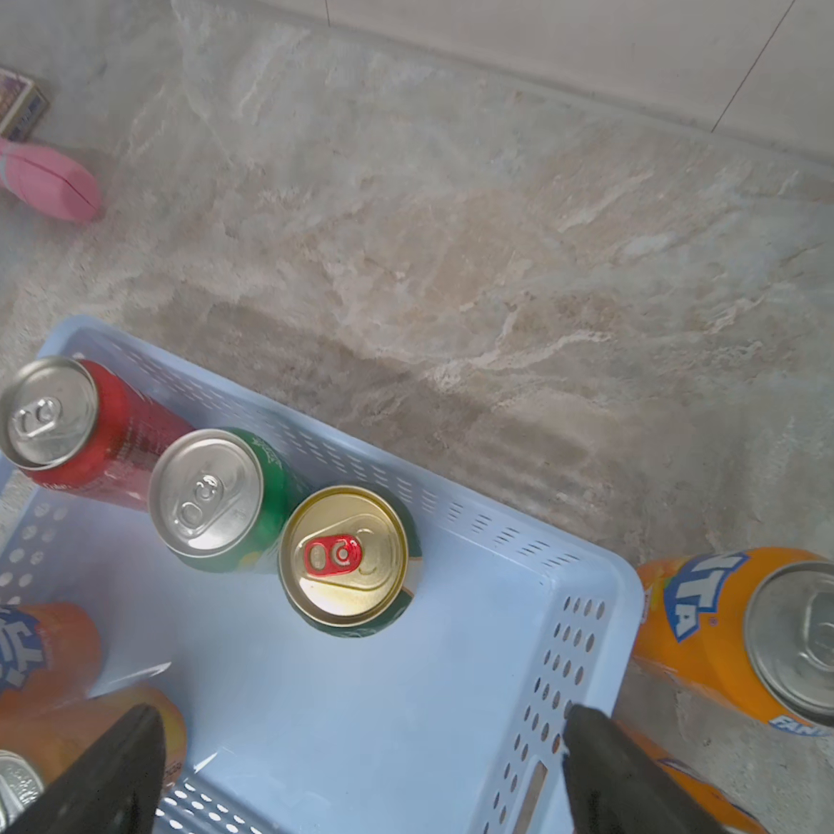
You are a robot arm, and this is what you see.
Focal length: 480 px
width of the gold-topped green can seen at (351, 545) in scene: 6.1 cm
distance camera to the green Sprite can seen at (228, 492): 21.8 cm
